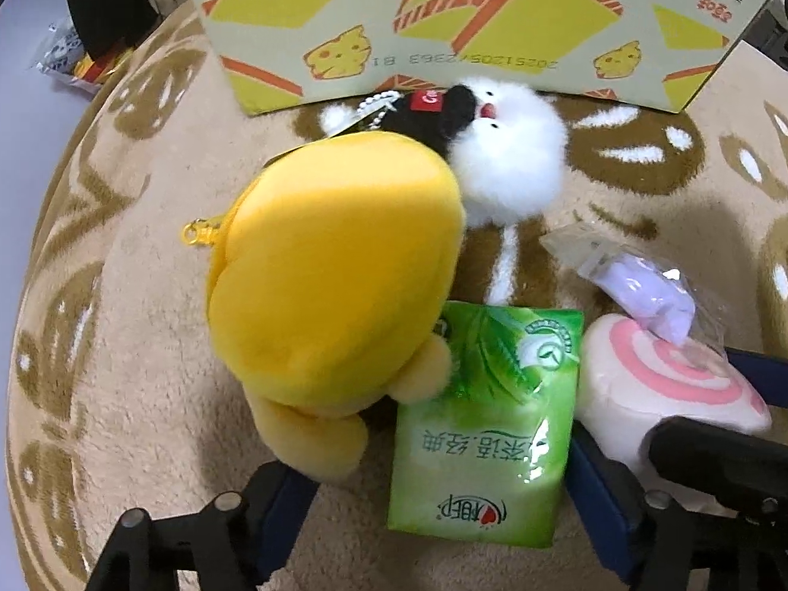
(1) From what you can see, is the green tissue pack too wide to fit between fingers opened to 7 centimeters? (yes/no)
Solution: No.
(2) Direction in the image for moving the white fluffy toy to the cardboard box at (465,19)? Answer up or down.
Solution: Up.
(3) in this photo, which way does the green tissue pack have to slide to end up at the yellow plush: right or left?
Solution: Left.
